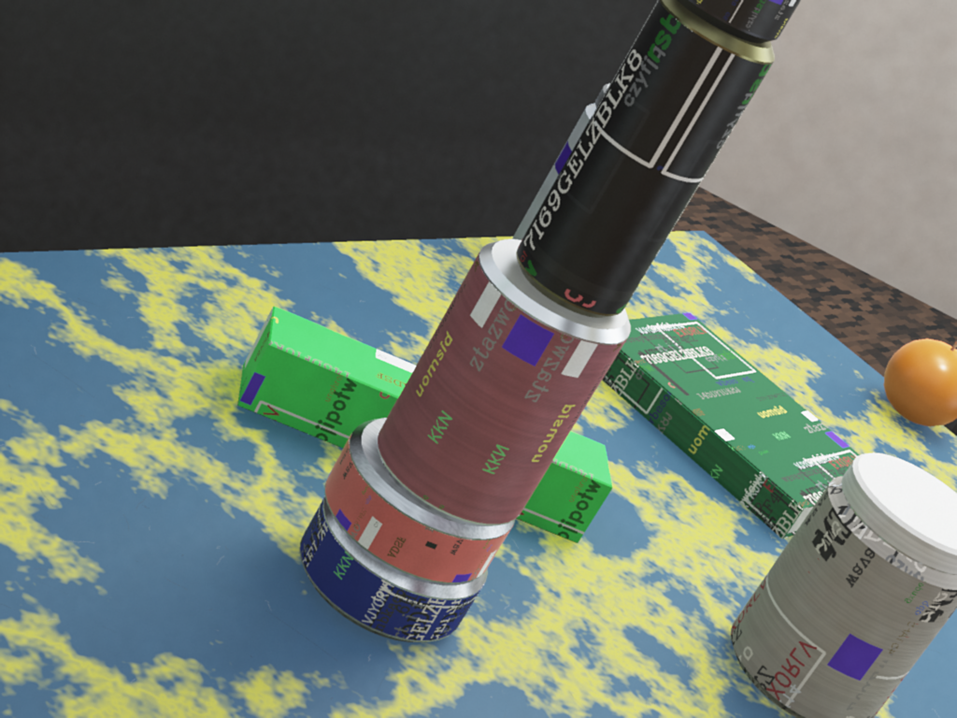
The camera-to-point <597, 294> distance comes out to 79.5 cm.
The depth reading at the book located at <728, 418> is 120.1 cm.
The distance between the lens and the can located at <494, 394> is 80.6 cm.
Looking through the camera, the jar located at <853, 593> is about 94.7 cm away.
